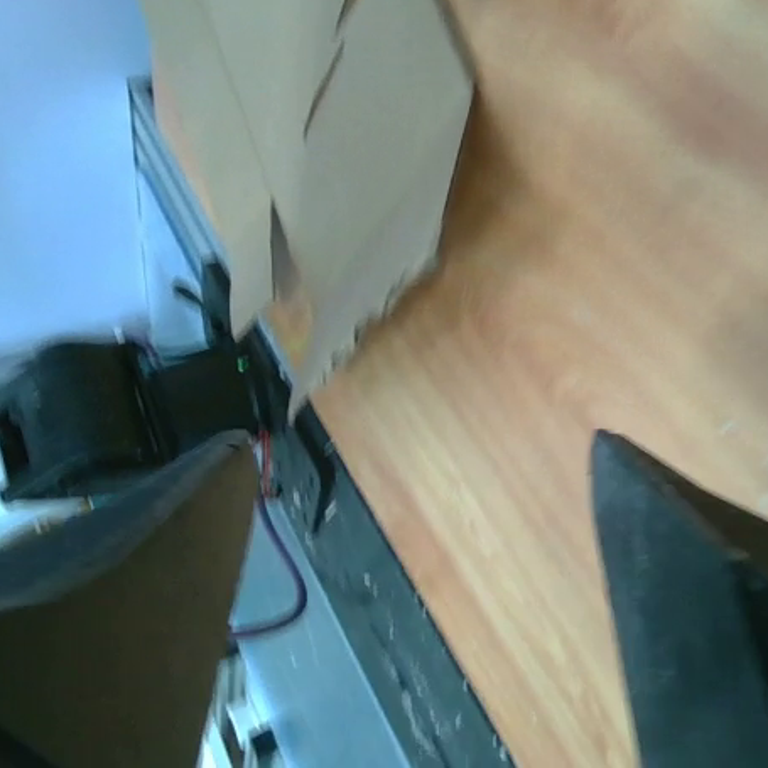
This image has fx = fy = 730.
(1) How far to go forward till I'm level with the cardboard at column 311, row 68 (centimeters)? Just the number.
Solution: 20.9
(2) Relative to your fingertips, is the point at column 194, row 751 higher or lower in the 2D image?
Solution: lower
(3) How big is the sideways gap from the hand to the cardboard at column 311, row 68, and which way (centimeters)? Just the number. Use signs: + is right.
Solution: -4.2
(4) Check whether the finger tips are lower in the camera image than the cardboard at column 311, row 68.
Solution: yes
